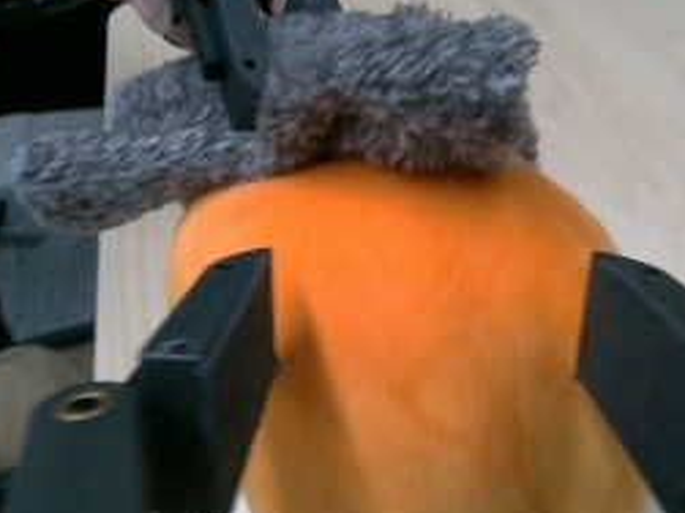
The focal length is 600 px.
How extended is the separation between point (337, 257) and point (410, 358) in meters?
0.028

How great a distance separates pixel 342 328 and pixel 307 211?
30mm

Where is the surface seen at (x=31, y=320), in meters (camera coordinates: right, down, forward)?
(-0.596, 0.123, 1.167)

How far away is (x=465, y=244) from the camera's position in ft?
0.423

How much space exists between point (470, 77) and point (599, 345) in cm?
6.1

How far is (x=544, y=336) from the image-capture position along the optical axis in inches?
4.47

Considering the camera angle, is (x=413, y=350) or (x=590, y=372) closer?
(x=590, y=372)

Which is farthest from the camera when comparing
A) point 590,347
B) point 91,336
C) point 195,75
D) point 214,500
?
point 91,336

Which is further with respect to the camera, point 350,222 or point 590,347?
point 350,222

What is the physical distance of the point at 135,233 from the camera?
11.47 inches

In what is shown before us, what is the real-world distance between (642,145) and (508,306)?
209mm

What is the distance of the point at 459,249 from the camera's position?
128mm

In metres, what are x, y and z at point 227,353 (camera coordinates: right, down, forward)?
(-0.014, 0.012, 0.072)

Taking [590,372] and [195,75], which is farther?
[195,75]

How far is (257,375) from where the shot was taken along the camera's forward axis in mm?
86

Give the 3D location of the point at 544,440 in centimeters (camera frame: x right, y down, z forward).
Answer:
(3.9, 3.6, 11.4)

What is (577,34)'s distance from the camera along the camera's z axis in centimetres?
35.9

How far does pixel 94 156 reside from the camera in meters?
0.153

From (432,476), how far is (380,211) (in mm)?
56

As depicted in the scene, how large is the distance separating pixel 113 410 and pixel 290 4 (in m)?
0.136

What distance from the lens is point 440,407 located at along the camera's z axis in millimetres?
114

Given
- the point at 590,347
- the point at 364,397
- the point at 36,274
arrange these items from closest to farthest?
the point at 590,347, the point at 364,397, the point at 36,274

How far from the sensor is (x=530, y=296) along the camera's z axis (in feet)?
0.406
